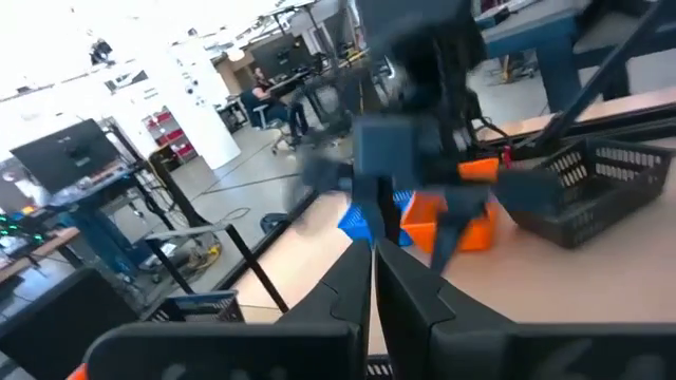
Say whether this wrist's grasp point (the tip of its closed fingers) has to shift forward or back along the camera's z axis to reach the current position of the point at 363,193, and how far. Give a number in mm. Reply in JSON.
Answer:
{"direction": "forward", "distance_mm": 146}

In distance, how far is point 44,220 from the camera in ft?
9.12

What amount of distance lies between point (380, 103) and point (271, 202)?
350.2cm

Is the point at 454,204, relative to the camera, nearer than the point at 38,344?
Yes

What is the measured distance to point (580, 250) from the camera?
0.36m

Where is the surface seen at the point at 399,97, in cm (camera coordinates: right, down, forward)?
(4.2, -6.8, 24.4)

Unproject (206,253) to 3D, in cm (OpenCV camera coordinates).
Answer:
(-125.9, 56.8, 319.5)

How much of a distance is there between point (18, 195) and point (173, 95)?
1943 millimetres

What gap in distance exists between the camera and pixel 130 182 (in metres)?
3.16

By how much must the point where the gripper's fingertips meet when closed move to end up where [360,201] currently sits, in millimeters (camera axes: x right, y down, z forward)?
(5, -13, 147)

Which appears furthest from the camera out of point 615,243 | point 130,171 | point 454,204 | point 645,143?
point 130,171

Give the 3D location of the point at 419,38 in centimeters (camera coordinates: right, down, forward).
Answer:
(4.6, -8.9, 19.7)

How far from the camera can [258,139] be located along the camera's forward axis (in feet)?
17.13

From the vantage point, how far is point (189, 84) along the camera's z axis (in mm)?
4172

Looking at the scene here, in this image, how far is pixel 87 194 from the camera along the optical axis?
9.613 feet

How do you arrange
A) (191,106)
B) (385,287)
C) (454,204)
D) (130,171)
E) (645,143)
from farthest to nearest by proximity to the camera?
(191,106) → (130,171) → (645,143) → (454,204) → (385,287)

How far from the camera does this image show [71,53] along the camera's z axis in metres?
3.58

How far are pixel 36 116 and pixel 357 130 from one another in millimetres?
4580

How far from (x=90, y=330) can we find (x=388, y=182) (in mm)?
2567

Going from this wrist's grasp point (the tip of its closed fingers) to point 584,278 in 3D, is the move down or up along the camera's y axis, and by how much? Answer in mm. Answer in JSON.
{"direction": "down", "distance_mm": 64}

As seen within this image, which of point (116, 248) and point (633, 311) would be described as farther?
point (116, 248)

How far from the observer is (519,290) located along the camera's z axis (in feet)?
1.16

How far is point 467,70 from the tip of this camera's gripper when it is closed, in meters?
0.19

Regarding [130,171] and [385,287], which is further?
[130,171]

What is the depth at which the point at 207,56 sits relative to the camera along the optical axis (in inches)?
164.12

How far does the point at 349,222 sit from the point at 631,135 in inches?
16.64

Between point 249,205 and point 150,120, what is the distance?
161.7cm
